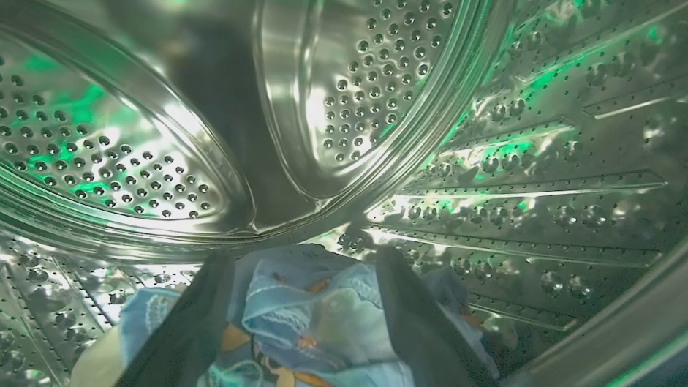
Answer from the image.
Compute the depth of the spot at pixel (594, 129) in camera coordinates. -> Close to 21.7 centimeters.
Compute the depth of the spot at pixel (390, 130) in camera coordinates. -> Close to 33.7 centimeters.
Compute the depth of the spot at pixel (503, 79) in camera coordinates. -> Close to 28.0 centimeters.
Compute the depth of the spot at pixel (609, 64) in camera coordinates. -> Close to 21.0 centimeters.
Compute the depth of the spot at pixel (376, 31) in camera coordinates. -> Close to 29.3 centimeters.
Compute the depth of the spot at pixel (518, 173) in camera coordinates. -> Close to 25.9 centimeters.
